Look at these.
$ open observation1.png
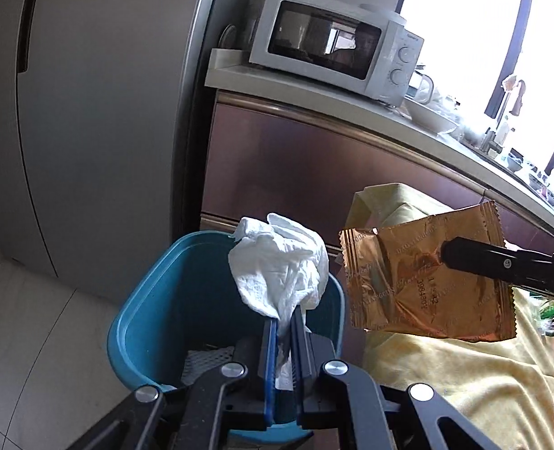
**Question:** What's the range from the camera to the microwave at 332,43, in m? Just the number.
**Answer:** 0.620

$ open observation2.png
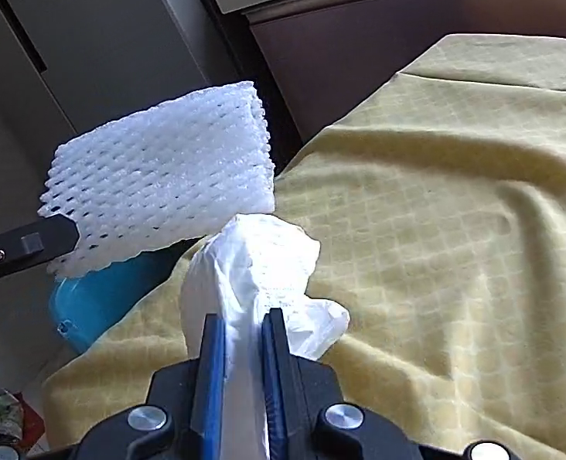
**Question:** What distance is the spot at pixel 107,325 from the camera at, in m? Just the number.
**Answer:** 0.499

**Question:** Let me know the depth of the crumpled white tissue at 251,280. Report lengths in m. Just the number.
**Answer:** 0.128

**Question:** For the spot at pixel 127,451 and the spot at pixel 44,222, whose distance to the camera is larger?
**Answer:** spot at pixel 44,222

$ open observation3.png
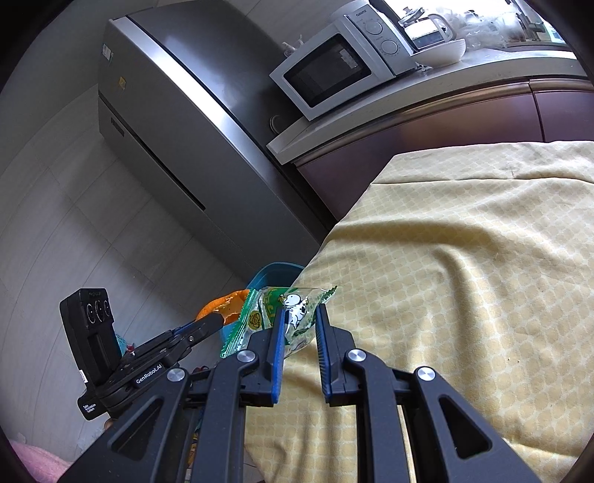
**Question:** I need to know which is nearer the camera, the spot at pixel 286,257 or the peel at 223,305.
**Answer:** peel at 223,305

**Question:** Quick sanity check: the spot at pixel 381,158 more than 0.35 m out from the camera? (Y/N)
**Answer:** Y.

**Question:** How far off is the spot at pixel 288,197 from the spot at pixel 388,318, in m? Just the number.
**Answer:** 0.628

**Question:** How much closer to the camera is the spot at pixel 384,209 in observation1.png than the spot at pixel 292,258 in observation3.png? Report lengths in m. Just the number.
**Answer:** 0.568

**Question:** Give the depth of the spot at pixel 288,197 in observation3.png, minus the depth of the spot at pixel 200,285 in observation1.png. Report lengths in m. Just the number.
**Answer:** 0.415

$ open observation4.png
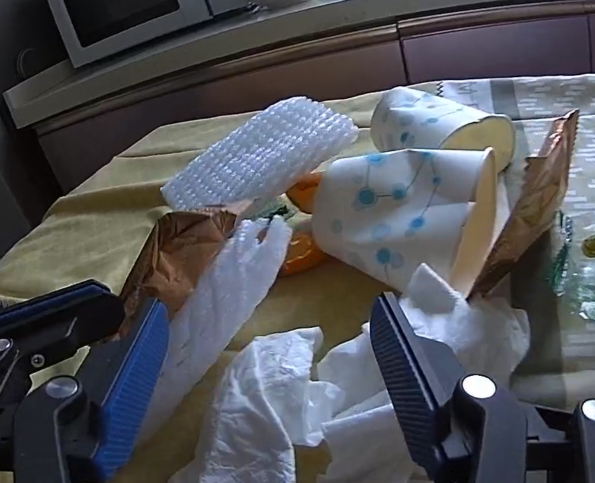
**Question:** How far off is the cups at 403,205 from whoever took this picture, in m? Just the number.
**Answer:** 0.192

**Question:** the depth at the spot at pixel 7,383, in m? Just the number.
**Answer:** 0.097

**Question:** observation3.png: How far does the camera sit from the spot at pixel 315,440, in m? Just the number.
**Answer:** 0.130

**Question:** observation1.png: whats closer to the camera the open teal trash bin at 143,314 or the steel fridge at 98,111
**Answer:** open teal trash bin

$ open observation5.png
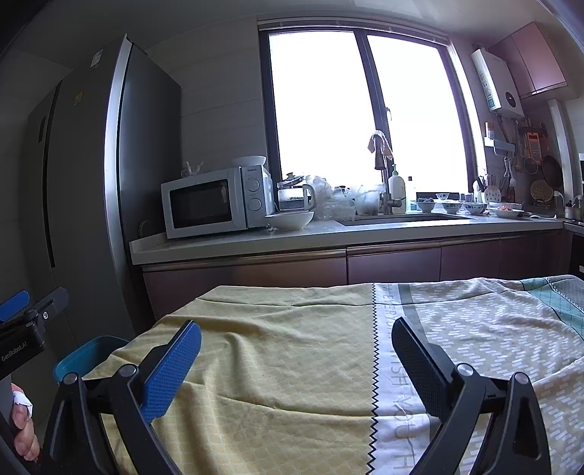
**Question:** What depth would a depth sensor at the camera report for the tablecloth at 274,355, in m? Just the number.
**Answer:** 0.271

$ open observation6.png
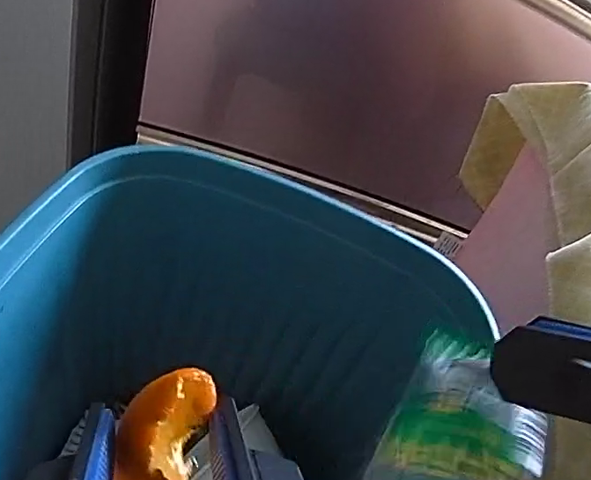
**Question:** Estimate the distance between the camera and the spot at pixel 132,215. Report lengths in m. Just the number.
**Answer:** 0.230

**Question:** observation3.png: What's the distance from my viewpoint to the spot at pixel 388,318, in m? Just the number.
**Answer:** 0.169

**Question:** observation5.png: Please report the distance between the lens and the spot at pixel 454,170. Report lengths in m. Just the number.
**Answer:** 1.322

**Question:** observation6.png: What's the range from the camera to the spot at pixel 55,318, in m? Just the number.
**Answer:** 0.216

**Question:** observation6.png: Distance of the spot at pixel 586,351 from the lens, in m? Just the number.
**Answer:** 0.111

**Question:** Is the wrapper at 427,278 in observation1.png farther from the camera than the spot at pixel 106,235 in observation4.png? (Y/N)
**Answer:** N.

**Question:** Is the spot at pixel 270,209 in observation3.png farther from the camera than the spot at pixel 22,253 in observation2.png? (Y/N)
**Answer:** Y.

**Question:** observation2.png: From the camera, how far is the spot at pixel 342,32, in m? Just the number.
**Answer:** 0.652

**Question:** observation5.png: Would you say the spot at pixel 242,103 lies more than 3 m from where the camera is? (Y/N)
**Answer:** N.

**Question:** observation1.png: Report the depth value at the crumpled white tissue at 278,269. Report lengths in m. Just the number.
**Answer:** 0.122

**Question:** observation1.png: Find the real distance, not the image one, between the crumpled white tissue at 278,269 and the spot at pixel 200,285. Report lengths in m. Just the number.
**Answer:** 0.227

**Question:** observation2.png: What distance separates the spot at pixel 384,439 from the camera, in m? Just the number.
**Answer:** 0.073

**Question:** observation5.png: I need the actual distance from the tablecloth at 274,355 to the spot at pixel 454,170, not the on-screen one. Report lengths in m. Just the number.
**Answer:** 1.694

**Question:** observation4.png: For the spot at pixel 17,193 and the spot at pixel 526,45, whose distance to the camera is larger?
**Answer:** spot at pixel 17,193

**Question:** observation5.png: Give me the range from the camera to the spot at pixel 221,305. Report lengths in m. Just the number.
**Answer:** 0.436

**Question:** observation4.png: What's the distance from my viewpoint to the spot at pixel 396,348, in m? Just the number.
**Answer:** 0.101

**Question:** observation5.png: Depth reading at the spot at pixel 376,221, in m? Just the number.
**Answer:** 1.100

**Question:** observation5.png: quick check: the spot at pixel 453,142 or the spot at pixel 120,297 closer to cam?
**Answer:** spot at pixel 120,297

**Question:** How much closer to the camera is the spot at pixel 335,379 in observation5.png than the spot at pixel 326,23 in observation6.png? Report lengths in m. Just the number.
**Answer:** 0.304

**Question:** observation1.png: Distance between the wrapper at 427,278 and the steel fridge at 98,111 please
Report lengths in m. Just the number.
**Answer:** 0.630

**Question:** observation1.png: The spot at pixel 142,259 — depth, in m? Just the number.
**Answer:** 0.696

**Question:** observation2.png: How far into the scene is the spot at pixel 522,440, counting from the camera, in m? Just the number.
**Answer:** 0.141

